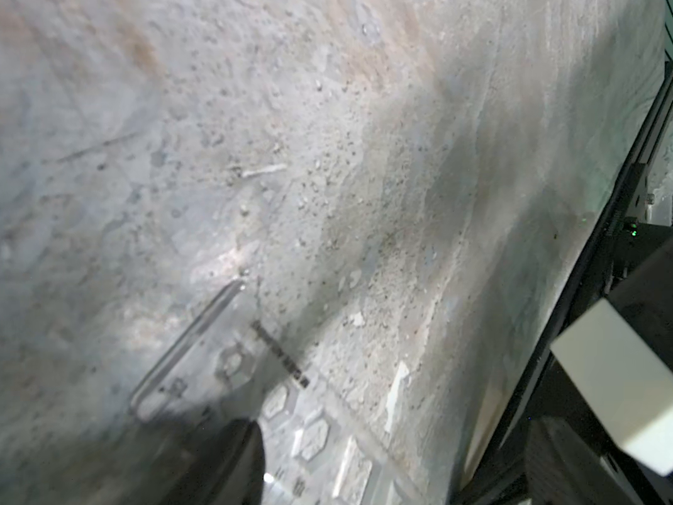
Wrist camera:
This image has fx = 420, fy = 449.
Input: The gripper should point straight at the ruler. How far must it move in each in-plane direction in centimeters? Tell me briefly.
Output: Slide 1.7 cm left and 4.2 cm down.
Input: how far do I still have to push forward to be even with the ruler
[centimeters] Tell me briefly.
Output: About 1.6 cm, forward only.
